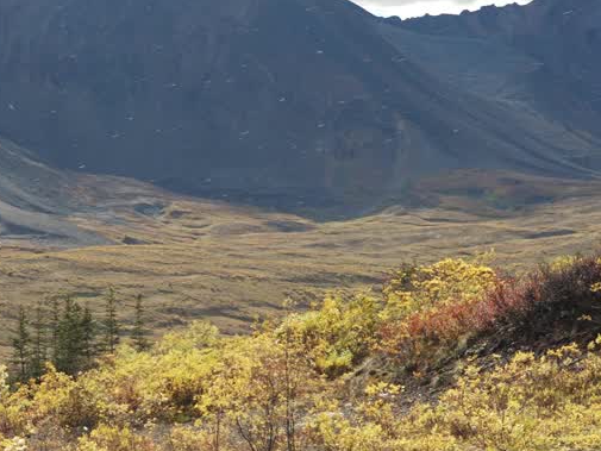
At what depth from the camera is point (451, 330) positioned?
2395cm

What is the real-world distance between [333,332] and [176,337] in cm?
815

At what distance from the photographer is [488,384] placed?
19.8m

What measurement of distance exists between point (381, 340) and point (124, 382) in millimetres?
7466

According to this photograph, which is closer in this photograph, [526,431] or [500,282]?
[526,431]

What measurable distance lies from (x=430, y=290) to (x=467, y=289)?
1.67 metres

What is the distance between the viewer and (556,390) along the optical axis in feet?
63.9

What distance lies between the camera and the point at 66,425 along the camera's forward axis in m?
24.7

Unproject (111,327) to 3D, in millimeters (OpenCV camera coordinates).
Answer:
(-9874, 5370, 47754)

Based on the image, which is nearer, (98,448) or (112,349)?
(98,448)

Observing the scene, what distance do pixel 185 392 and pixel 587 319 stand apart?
10.4 meters

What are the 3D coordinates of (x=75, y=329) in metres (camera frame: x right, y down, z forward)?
(-11.16, 5.18, 45.20)

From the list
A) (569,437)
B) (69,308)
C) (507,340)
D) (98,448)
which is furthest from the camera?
(69,308)

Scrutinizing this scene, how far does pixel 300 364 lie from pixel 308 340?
28.8 feet

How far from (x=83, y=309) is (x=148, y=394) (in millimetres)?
27091

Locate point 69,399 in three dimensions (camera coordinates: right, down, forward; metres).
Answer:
(-6.39, 4.83, 25.20)

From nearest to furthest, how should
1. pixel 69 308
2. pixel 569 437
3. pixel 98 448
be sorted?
pixel 569 437, pixel 98 448, pixel 69 308

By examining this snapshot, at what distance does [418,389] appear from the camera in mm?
22543

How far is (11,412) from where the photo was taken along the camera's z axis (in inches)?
842

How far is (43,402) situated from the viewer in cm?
2462

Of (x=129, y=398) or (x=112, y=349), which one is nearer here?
(x=129, y=398)

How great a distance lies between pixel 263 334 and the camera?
815 inches

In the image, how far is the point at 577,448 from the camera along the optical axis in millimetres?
15739
